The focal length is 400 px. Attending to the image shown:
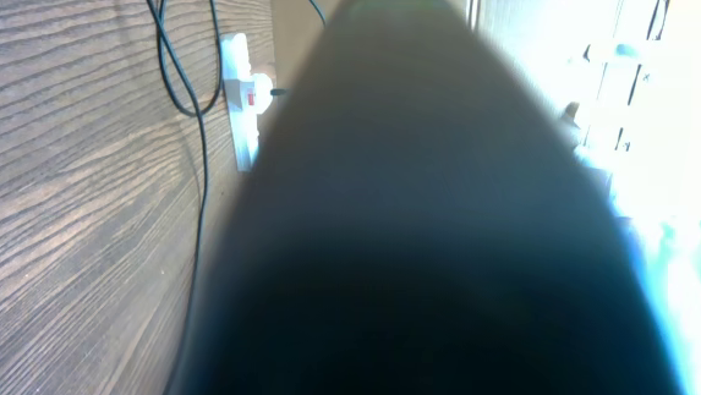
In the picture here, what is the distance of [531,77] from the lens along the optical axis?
2.961ft

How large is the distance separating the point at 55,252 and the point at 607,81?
1.057 meters

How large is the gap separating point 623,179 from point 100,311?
1.145 m

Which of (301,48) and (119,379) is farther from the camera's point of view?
(301,48)

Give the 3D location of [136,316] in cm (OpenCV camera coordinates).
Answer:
(-18.7, 10.4, 34.9)

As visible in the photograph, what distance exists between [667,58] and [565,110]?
0.233 metres

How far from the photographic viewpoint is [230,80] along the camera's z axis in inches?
21.86

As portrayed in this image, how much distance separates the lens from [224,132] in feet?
1.871

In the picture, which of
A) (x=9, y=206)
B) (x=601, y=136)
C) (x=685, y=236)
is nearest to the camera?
(x=9, y=206)

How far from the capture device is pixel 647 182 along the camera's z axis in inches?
39.62

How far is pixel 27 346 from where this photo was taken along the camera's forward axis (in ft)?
0.774

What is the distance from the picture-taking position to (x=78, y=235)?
0.277 m

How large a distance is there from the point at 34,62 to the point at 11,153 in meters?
0.058

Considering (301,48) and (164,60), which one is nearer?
(164,60)

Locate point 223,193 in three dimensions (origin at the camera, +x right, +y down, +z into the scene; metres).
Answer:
(-0.181, -0.005, 0.568)

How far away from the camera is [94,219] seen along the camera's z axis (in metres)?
0.294

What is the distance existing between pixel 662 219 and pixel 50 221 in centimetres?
130.7

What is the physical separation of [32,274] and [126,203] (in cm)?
10.4

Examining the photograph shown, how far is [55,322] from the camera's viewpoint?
0.257 metres

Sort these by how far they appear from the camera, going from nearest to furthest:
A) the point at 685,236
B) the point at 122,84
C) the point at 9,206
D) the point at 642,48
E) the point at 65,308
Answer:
the point at 9,206
the point at 65,308
the point at 122,84
the point at 642,48
the point at 685,236

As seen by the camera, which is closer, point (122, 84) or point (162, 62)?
point (122, 84)

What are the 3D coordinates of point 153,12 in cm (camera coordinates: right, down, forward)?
(-17.4, -16.3, 34.8)

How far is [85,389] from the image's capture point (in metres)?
0.285
